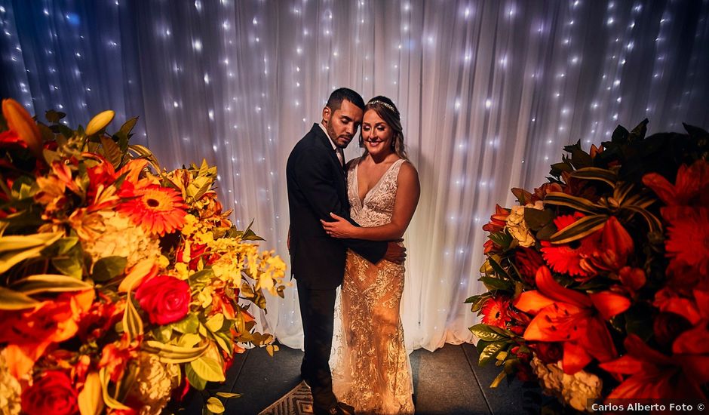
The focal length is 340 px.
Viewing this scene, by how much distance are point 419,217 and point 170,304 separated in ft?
6.49

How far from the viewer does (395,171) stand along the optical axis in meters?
1.70

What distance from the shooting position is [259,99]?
2299mm

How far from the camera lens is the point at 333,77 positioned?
2.22 m

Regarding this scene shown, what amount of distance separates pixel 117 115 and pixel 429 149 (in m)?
2.20

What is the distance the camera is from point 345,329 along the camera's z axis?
2.03m

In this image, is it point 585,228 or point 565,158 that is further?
point 565,158

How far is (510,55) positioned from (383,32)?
83 centimetres

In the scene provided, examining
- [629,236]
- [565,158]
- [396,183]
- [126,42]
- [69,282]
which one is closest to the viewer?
[69,282]

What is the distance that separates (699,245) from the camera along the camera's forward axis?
56 centimetres

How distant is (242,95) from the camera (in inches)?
90.3

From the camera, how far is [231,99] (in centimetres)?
231

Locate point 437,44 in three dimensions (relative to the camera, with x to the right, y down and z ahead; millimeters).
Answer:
(525, -1038, 2152)

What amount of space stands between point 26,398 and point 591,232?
1000 mm

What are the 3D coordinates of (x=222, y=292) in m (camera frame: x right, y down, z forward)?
(-0.28, 0.18, 0.73)

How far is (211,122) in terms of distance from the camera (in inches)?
92.2

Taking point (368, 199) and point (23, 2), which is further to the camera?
point (23, 2)

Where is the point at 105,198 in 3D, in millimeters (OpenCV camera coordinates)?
(-431, -16, 585)

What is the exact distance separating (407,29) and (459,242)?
1.51m

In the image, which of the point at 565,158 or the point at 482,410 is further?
the point at 482,410

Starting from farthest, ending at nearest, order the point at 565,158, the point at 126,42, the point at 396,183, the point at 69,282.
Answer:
the point at 126,42, the point at 396,183, the point at 565,158, the point at 69,282

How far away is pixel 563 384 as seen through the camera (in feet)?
2.17

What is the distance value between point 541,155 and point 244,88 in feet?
6.91
